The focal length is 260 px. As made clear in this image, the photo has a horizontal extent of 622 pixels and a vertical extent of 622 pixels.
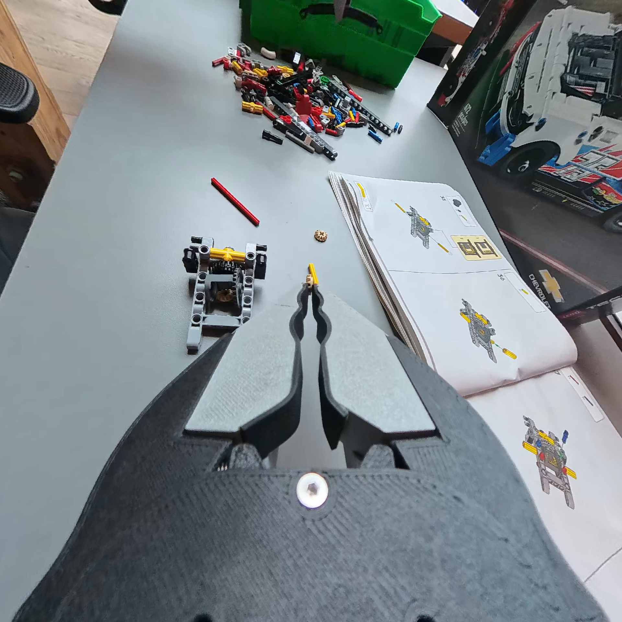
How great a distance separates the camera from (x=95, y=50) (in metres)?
1.370

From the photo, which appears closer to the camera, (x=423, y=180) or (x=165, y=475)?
(x=165, y=475)

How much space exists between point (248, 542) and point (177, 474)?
0.022 metres

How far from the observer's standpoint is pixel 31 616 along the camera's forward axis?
3.9cm

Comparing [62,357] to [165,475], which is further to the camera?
[62,357]

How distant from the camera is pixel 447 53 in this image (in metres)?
0.654

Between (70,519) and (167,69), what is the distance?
1.404 ft

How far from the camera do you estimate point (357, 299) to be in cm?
23.4

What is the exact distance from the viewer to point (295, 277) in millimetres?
225

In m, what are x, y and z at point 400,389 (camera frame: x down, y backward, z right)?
(0.023, -0.075, 0.026)

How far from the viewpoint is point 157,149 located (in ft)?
0.807

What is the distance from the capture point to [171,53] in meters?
0.324

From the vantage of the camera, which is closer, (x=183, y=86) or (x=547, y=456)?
(x=547, y=456)

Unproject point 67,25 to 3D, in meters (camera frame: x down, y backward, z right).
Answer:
(-1.523, -1.393, -1.302)

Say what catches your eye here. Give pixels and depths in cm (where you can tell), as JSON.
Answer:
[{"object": "loose tan gear", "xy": [320, 235], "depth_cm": 25.1}, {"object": "long red axle", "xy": [234, 201], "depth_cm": 23.8}, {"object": "small tan gear", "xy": [310, 278]}, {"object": "open instruction booklet", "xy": [437, 269], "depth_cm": 27.7}]

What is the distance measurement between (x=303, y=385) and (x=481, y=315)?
19.6 cm

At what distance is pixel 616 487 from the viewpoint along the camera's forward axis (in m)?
0.215

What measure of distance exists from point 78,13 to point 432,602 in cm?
261.0
